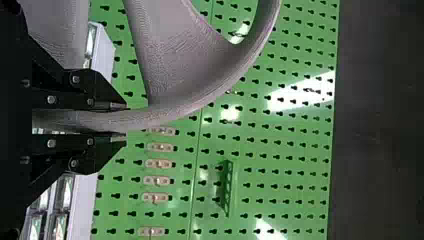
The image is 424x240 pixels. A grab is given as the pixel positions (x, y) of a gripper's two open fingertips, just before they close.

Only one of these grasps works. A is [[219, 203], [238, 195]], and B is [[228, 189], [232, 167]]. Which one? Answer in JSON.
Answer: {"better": "A", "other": "too_narrow"}

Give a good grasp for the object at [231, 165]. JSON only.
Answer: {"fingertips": [[219, 186], [239, 186]]}

